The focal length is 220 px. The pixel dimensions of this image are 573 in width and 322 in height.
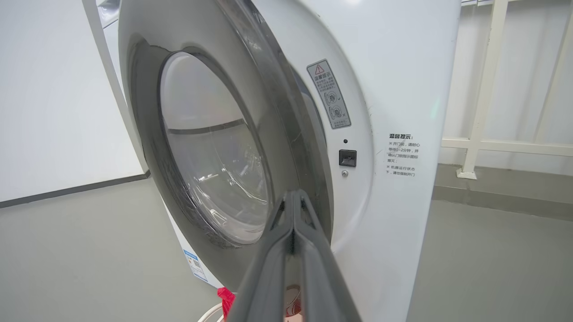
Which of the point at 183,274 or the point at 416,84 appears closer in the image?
the point at 416,84

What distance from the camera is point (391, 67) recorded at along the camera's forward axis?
213mm

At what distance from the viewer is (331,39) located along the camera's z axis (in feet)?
0.78

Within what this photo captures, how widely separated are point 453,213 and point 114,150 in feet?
7.28

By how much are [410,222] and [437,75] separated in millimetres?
164

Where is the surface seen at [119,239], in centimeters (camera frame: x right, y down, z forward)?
(-79.3, 28.6, 104.0)

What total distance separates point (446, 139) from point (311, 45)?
1020mm

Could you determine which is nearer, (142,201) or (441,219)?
(441,219)

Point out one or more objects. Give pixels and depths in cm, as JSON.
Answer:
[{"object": "white washing machine", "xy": [403, 89], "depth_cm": 21.5}]

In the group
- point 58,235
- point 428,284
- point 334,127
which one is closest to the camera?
point 334,127

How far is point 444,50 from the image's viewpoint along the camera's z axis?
187 millimetres

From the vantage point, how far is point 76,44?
132.4 centimetres

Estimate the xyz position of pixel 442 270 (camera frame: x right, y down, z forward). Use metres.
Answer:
(0.485, 0.282, 0.665)

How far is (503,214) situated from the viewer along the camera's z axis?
2.829 ft

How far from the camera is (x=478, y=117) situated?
916 millimetres

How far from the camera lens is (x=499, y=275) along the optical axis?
622 millimetres

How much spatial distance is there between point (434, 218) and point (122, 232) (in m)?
1.44

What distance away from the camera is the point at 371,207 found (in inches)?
11.27
